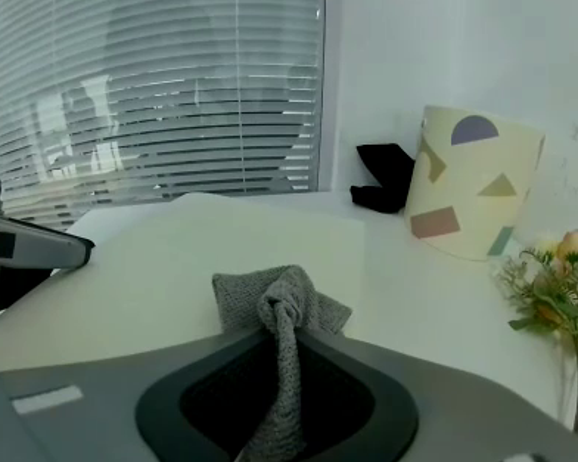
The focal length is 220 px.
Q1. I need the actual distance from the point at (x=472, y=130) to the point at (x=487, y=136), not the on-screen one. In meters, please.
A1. 0.018 m

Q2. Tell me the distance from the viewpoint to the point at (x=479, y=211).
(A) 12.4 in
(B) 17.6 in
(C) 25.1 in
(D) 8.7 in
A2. D

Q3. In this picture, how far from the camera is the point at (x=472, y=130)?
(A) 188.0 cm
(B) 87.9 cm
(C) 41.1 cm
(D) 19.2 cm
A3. D

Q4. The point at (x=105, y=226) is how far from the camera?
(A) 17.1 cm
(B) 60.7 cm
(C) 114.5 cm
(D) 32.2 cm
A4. D

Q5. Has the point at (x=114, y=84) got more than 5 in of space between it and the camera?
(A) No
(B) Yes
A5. B

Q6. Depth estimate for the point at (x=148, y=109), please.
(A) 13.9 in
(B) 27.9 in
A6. A

